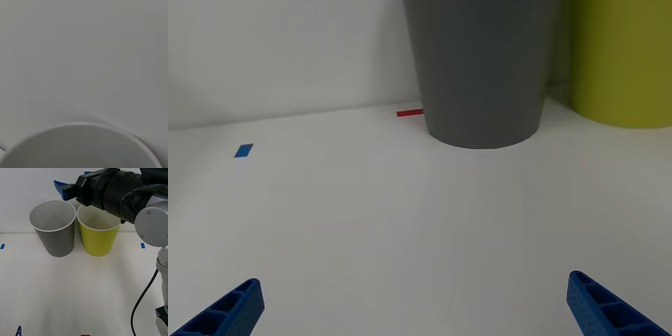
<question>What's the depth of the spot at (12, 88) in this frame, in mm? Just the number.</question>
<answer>546</answer>
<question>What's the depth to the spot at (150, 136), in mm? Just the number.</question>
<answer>395</answer>
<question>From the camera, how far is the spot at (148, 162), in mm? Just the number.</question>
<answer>383</answer>
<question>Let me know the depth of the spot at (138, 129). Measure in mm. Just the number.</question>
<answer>401</answer>
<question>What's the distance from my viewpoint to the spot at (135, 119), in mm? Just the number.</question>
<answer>394</answer>
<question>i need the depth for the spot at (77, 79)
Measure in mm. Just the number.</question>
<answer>422</answer>
